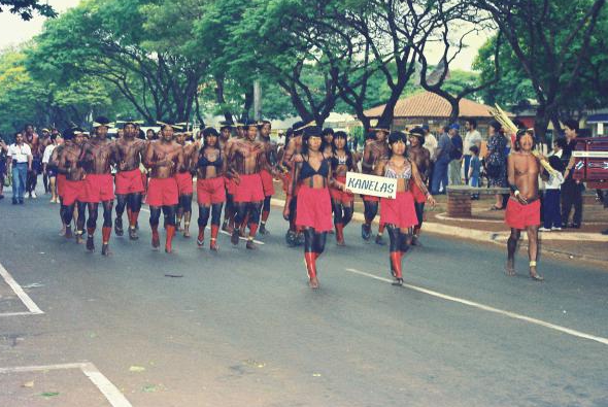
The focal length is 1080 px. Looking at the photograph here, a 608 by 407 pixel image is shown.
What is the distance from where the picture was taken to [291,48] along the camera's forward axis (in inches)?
1310

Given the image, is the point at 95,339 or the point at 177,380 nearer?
the point at 177,380

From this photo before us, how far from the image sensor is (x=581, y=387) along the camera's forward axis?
288 inches

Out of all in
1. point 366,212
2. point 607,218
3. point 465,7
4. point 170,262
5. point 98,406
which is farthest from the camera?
point 465,7

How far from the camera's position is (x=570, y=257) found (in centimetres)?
1566

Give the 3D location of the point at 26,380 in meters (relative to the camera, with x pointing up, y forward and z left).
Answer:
(-1.23, 7.50, 1.92)

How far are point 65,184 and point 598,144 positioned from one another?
8059 mm

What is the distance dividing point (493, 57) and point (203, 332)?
40.1 meters

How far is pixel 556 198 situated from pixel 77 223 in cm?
795

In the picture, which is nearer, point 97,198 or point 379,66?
point 97,198

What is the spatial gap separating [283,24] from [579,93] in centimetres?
1289

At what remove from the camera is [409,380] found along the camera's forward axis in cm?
750

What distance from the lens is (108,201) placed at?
1561 centimetres

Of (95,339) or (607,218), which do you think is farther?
(607,218)

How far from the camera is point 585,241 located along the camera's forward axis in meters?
17.3

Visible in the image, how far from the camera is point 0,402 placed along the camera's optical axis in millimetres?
6890

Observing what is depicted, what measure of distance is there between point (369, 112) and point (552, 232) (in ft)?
142

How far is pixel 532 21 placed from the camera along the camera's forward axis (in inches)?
1055

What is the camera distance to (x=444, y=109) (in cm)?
7247

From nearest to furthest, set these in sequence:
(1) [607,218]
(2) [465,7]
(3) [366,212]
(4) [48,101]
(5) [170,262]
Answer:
(5) [170,262]
(3) [366,212]
(1) [607,218]
(2) [465,7]
(4) [48,101]

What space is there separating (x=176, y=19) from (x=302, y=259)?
26599 mm

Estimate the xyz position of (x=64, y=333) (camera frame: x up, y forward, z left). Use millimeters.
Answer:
(-1112, 9262, 2051)

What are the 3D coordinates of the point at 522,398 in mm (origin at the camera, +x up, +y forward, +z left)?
(-1270, 7029, -1428)
